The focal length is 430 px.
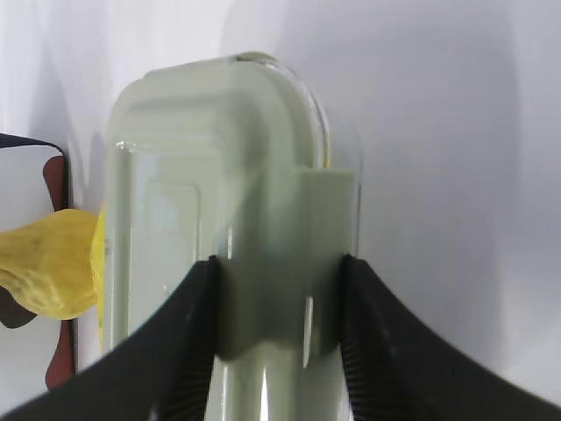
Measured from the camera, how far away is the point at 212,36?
0.227 meters

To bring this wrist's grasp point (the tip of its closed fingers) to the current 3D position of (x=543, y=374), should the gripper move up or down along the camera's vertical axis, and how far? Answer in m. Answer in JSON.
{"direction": "down", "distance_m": 0.026}

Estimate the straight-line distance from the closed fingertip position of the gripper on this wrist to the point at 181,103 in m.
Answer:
0.059

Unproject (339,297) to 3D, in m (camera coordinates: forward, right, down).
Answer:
(0.108, 0.014, 0.026)

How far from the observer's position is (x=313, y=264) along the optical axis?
101 millimetres

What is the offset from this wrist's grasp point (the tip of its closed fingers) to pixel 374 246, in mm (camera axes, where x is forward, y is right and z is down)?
(41, 36, -6)

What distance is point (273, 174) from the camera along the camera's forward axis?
102 millimetres

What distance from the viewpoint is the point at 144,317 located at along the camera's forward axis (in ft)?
0.475

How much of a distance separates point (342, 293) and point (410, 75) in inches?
3.31

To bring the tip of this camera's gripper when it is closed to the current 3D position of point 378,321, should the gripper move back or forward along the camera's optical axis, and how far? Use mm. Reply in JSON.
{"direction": "back", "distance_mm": 37}

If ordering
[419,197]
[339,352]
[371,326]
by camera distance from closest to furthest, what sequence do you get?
[371,326]
[339,352]
[419,197]

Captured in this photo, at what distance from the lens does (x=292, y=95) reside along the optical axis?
10.7 centimetres

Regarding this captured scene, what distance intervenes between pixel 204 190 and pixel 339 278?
4.4 centimetres

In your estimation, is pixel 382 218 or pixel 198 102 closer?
pixel 198 102

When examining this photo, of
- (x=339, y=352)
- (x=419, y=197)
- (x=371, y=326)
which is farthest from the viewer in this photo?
(x=419, y=197)

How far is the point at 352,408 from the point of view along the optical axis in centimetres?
10.0

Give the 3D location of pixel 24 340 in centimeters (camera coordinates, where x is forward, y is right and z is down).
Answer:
(33.6, -20.0, 11.4)

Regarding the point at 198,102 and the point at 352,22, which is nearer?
the point at 198,102

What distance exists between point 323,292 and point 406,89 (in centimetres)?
8.4

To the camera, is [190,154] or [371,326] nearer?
[371,326]

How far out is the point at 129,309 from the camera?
151 millimetres

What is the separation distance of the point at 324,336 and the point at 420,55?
9.9 centimetres

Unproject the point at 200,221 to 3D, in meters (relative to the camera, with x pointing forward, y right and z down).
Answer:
(0.121, -0.023, 0.008)

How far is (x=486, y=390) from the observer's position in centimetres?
6.2

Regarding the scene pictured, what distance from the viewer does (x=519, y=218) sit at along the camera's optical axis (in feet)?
0.415

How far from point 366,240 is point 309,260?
69 mm

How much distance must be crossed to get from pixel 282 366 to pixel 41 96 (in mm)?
417
